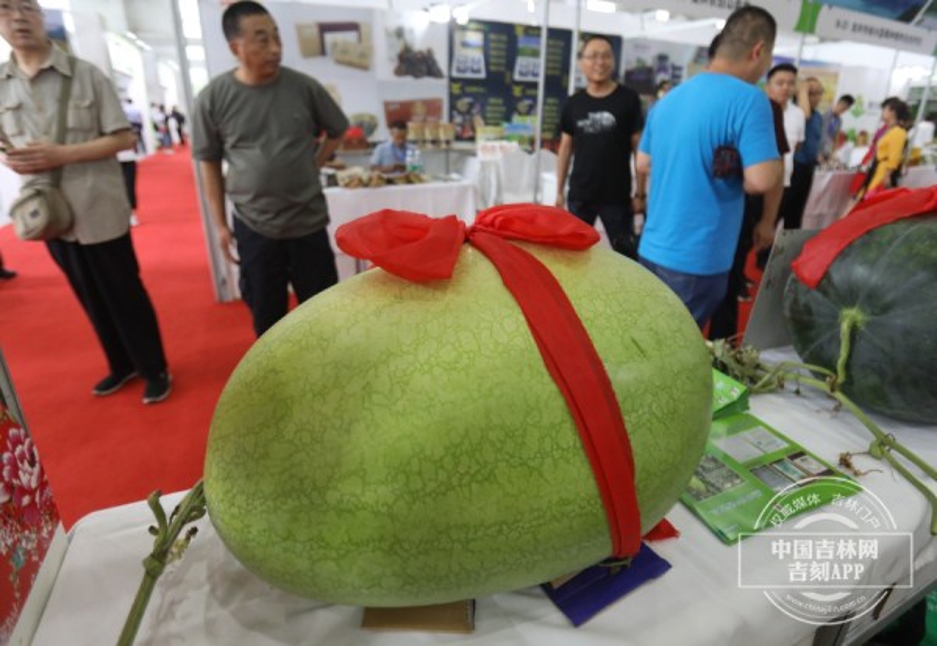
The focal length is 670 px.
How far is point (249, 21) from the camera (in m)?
2.172
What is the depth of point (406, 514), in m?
0.736
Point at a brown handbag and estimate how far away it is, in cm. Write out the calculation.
Location: (46, 194)
Edges: (35, 239), (74, 60)
Size in the image = √((74 - 35)² + (239 - 60)²) = 183 px
Actual size ≈ 61.0 cm
Distance = focal length × actual size / size in the image = 670 × 61.0 / 183 = 223.3 cm
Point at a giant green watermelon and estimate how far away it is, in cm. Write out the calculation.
Location: (444, 433)
Edges: (205, 493), (706, 362)
Size in the image = √((706 - 205)² + (493 - 362)²) = 518 px
Actual size ≈ 59.6 cm
Distance = focal length × actual size / size in the image = 670 × 59.6 / 518 = 77.1 cm
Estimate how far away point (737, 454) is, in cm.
114.7
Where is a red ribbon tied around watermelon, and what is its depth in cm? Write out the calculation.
Location: (539, 311)
Edges: (402, 211), (639, 548)
Size in the image = √((639 - 402)² + (548 - 211)²) = 412 px
Actual size ≈ 49.5 cm
Distance = focal length × actual size / size in the image = 670 × 49.5 / 412 = 80.5 cm
